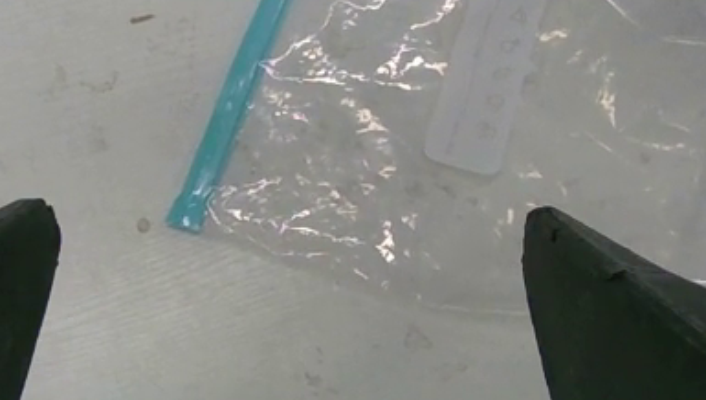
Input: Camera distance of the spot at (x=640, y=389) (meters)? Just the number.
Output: 0.099
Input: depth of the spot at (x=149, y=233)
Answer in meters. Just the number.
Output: 0.385
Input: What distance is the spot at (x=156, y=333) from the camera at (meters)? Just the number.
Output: 0.376
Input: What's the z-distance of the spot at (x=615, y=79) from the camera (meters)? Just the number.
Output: 0.430
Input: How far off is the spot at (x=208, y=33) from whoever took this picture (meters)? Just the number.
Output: 0.409
